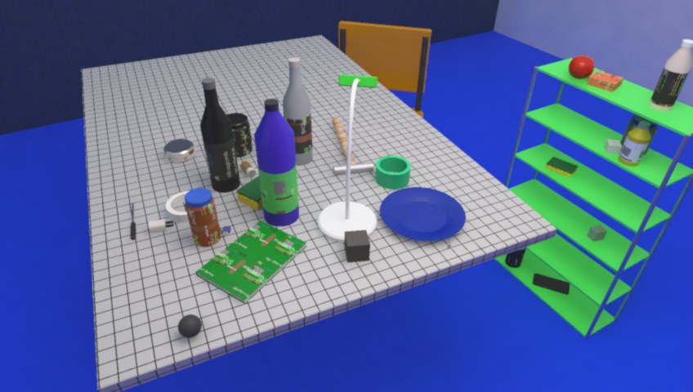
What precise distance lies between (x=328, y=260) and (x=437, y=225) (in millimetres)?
287

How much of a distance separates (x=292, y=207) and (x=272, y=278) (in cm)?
19.4

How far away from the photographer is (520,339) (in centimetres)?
184.7

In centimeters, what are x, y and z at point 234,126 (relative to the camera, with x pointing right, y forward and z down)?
(-31.4, 135.6, -19.4)

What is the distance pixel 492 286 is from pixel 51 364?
1.734 m

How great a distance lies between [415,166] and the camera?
1392mm

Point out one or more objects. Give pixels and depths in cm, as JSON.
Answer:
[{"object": "can", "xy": [179, 150], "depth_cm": 138.1}, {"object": "bottle", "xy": [218, 142], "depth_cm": 118.9}, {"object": "charger", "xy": [159, 225], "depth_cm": 114.1}]

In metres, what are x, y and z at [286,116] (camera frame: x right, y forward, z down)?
(-0.162, 1.305, -0.216)

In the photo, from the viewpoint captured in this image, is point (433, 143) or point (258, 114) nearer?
point (433, 143)

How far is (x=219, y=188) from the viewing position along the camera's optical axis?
50.14 inches

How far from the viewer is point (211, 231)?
108.8 cm

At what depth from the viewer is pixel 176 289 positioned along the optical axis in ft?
3.317

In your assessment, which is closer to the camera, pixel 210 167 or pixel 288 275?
pixel 288 275

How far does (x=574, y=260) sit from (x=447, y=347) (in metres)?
0.624

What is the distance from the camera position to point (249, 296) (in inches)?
38.90

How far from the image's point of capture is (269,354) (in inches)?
70.13

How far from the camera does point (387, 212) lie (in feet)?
3.942

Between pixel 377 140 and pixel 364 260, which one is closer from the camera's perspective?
pixel 364 260
